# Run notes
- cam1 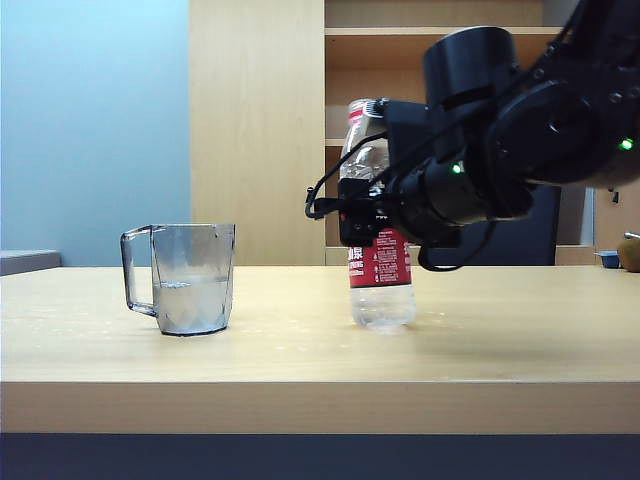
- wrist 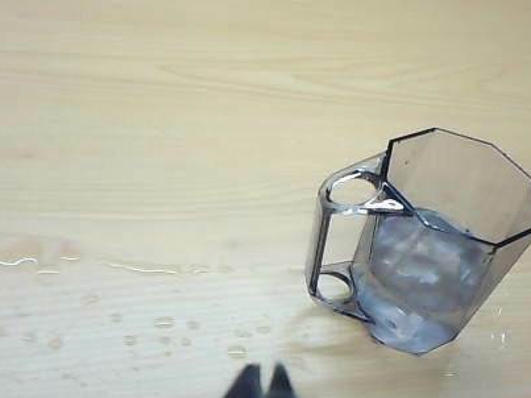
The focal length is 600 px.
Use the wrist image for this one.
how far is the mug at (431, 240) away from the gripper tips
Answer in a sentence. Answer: It measures 7 in.
